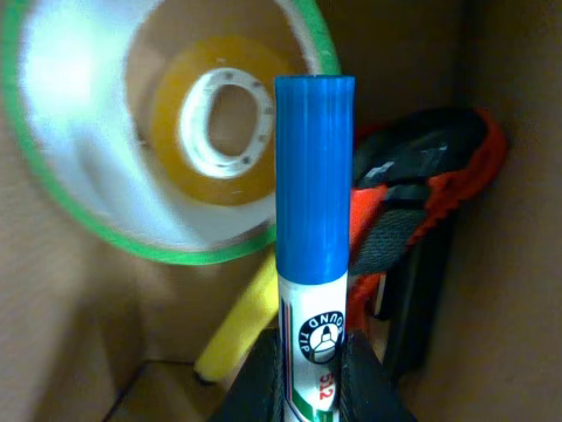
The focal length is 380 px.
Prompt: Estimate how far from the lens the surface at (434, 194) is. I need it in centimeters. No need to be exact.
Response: 10 cm.

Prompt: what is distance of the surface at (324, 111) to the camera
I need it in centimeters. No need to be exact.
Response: 7 cm.

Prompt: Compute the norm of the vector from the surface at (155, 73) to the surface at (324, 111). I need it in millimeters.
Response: 107 mm.

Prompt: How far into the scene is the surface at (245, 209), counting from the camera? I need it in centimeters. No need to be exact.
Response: 14 cm.

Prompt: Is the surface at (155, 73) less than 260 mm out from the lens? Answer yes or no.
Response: Yes.

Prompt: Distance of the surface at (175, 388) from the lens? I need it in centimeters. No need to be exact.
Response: 19 cm.

